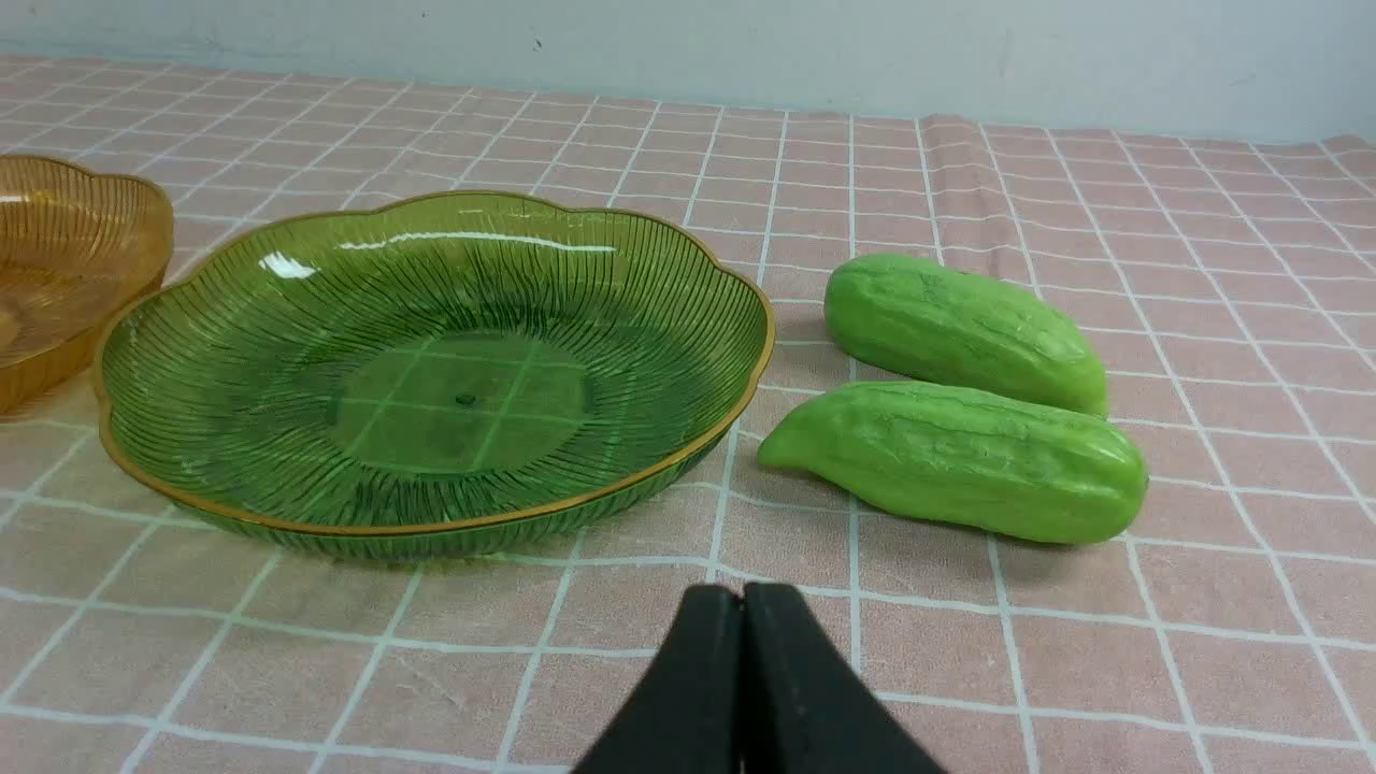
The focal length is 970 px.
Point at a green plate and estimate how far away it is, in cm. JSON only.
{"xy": [429, 528], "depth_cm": 28.9}
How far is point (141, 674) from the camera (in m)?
0.290
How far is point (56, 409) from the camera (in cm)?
38.9
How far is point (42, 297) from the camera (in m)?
0.463
